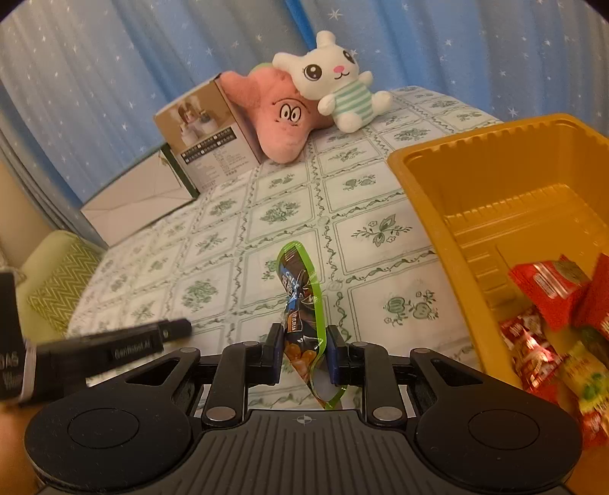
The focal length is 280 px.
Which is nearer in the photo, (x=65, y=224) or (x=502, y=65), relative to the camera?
(x=502, y=65)

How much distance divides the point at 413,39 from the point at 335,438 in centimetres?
76.2

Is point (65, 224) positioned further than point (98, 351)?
Yes

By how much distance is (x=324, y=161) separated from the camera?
1.278ft

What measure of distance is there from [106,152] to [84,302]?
2.337ft

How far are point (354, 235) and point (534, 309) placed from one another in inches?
6.69

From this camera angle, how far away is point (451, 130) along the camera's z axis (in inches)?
12.67

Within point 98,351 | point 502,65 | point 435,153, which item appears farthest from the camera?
point 502,65

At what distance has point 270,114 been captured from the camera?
43.0 cm

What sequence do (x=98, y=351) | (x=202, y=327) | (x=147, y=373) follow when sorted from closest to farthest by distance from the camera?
(x=147, y=373) < (x=98, y=351) < (x=202, y=327)

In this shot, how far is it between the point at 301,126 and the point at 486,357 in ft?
1.45

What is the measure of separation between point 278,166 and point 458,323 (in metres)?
0.37

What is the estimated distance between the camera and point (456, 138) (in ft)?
0.64

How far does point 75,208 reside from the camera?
104.8 cm

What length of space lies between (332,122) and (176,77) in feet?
1.78

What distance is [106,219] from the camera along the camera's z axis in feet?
1.67

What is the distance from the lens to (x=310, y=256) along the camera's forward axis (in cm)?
26.7

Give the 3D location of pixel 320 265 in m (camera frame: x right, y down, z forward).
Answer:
(0.015, 0.002, 0.253)

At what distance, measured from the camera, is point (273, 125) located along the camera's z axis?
0.42 metres

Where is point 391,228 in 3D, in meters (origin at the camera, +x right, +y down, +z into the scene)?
(0.080, -0.032, 0.249)

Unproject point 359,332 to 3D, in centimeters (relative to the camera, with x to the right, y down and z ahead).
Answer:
(3.9, 4.8, 19.3)

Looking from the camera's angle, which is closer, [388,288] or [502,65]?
[388,288]

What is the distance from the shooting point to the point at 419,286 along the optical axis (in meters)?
0.20
